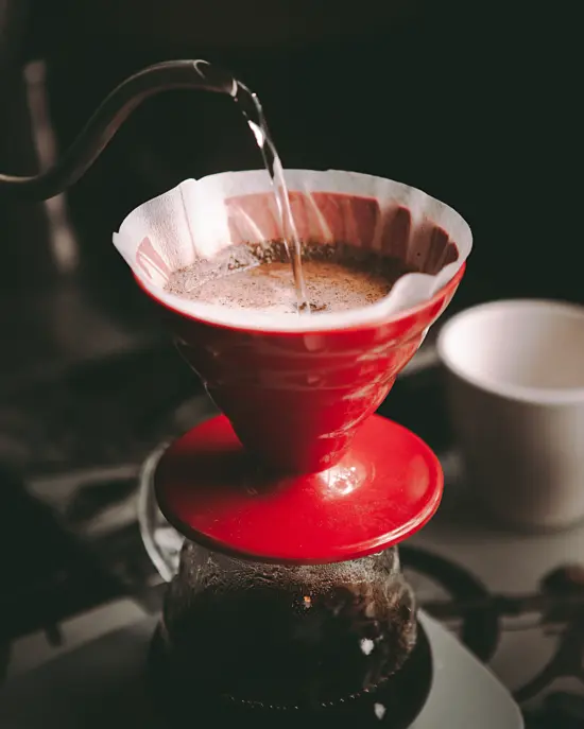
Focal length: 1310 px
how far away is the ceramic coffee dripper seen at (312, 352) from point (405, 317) 31 millimeters or so.
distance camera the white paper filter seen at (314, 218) It's about 475 millimeters away.
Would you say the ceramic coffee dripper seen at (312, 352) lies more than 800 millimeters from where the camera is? No
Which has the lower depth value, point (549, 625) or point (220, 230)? That's point (220, 230).
